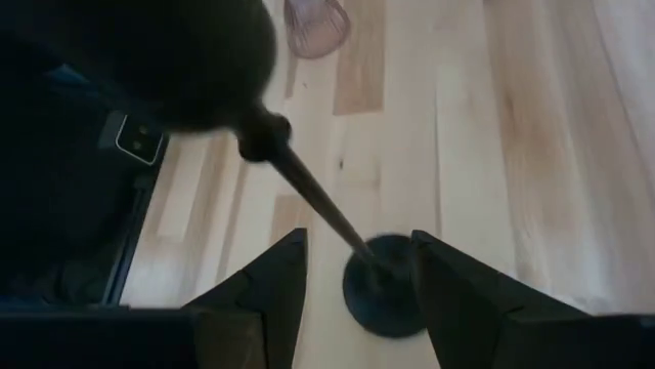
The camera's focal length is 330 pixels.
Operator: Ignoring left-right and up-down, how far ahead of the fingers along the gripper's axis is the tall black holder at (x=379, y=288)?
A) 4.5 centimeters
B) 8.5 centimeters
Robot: B
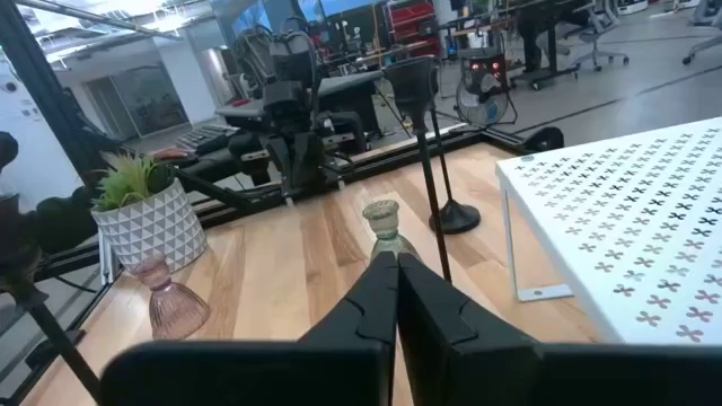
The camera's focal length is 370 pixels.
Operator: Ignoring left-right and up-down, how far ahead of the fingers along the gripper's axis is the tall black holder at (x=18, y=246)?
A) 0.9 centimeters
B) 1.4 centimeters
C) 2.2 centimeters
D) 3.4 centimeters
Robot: D
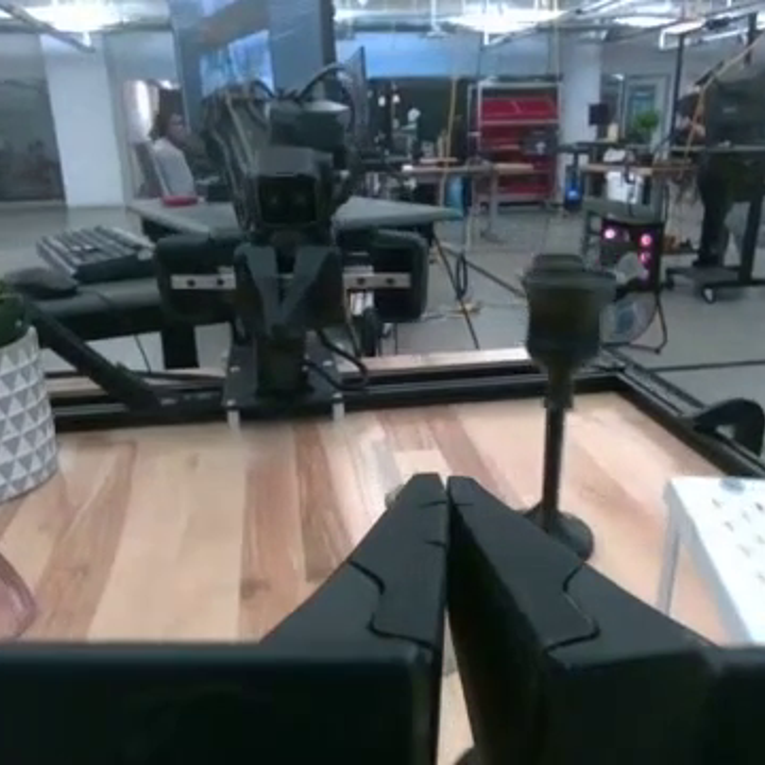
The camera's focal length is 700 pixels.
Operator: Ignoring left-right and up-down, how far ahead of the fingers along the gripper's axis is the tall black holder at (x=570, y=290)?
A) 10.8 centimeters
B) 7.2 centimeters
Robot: A
